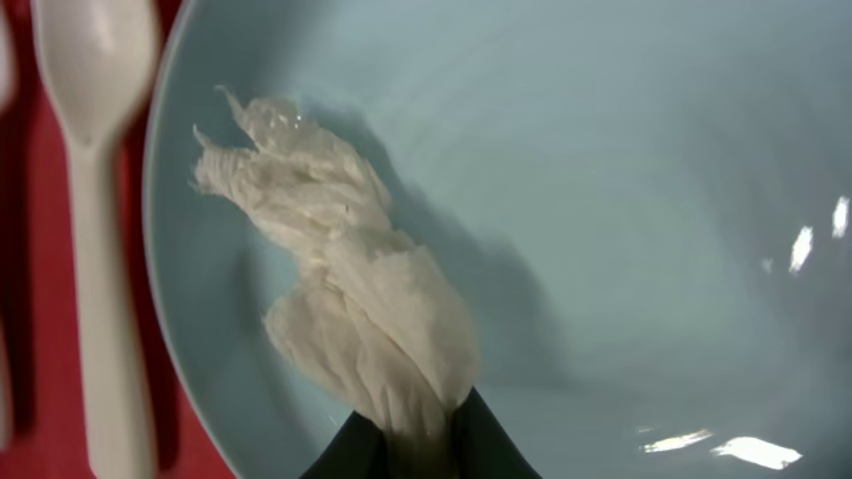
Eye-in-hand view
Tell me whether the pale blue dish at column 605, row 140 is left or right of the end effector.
right

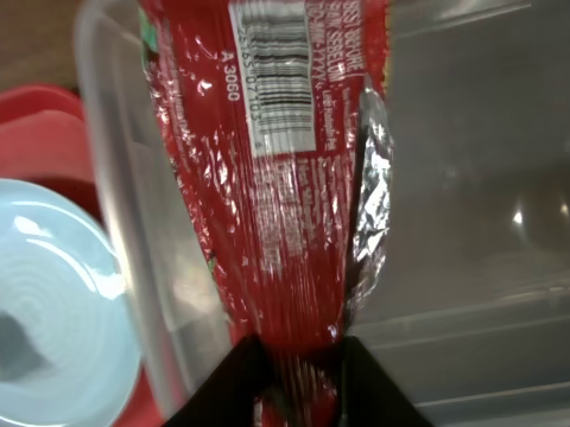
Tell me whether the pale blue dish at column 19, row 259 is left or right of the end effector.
left

